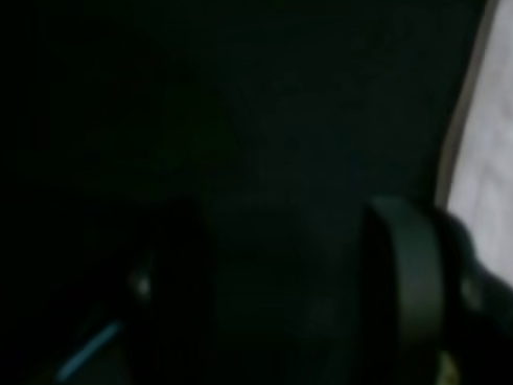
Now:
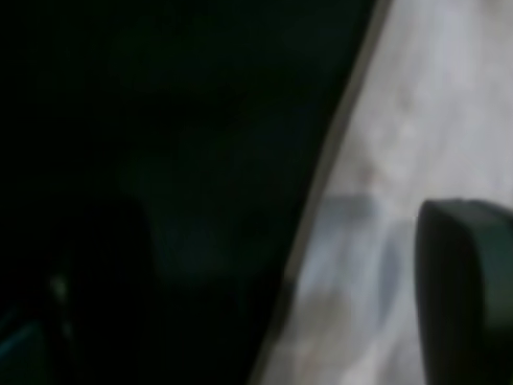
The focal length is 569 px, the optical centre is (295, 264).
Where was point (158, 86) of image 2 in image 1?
[302, 107]
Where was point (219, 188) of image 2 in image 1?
[352, 191]
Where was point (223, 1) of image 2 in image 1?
[353, 36]
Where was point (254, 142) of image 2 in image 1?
[380, 151]
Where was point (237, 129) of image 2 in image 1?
[366, 140]
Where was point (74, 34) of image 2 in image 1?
[236, 68]
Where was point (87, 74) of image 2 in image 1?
[246, 100]
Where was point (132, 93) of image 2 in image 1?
[281, 114]
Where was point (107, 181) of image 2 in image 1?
[261, 187]
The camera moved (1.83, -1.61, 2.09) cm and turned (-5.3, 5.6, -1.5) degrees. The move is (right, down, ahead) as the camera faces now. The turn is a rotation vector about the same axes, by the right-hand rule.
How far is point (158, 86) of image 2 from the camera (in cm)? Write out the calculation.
Same point in image 1: (302, 107)
Lens distortion: small
Corrected for the turn = (302, 107) rotated by (5.3, -5.6, 1.5) degrees = (251, 48)
Parallax in x = 251 - 158 = 93 px
Pixels from centre = 251 - 295 = -44 px
Depth = (focal length * move right - pixels from centre * move ahead) / parallax = (569 * 1.83 - (-44) * 2.09) / 93 = (1041.27 - (-91.96)) / 93 = 1133.23 / 93 = 12.2 cm
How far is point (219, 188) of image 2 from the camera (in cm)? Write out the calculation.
Same point in image 1: (352, 191)
Lens distortion: small
Corrected for the turn = (352, 191) rotated by (5.3, -5.6, 1.5) degrees = (299, 138)
Parallax in x = 299 - 219 = 80 px
Pixels from centre = 299 - 295 = 4 px
Depth = (focal length * move right - pixels from centre * move ahead) / parallax = (569 * 1.83 - 4 * 2.09) / 80 = (1041.27 - 8.36) / 80 = 1032.91 / 80 = 12.9 cm
